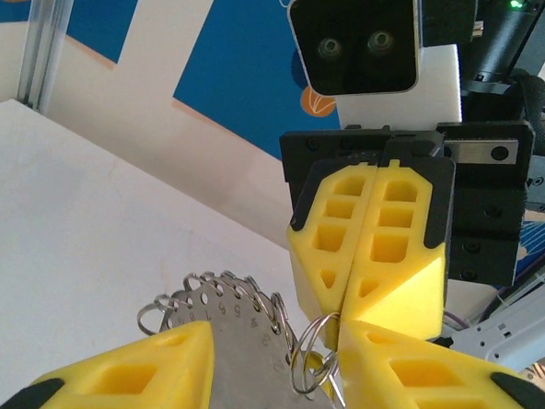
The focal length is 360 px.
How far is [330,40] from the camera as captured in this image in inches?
5.13

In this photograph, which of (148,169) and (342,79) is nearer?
(342,79)

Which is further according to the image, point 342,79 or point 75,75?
point 75,75

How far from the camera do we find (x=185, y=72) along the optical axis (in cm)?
63.2

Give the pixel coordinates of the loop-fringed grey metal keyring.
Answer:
(237, 347)

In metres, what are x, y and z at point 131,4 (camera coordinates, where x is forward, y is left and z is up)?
(0.590, 0.234, 0.331)

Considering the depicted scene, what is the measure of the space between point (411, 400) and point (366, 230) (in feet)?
0.200

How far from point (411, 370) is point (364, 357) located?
1.1 centimetres

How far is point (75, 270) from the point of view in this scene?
43.6cm

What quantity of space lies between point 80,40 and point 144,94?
13.8 centimetres

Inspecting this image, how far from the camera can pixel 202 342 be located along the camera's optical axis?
8.2 cm

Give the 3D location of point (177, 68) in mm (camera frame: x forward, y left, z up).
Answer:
(631, 167, 238)

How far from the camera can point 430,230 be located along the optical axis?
0.107 metres

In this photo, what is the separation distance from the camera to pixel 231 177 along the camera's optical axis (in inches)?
28.17

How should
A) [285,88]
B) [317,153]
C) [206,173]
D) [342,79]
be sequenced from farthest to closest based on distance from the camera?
1. [206,173]
2. [285,88]
3. [317,153]
4. [342,79]

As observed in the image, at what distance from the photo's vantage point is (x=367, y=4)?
0.117 metres

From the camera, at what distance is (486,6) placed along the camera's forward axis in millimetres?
171

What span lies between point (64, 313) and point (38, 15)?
1.638ft
